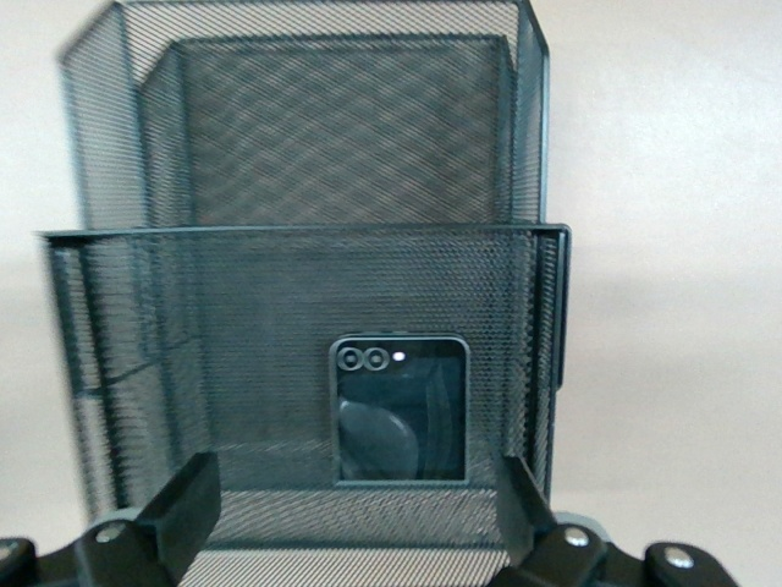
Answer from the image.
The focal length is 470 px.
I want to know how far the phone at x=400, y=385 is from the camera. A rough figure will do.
Approx. 25 cm

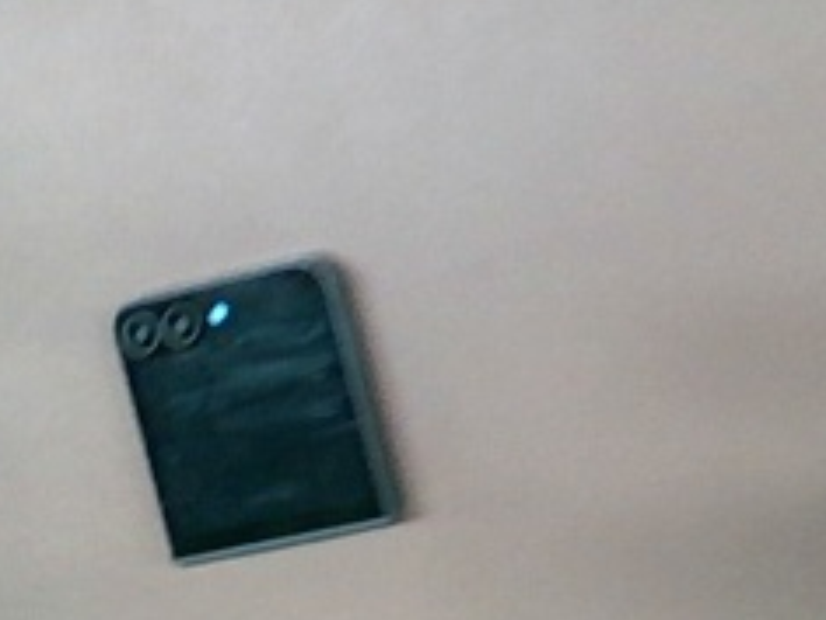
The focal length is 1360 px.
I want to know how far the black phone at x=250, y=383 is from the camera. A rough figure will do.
Approx. 42 cm

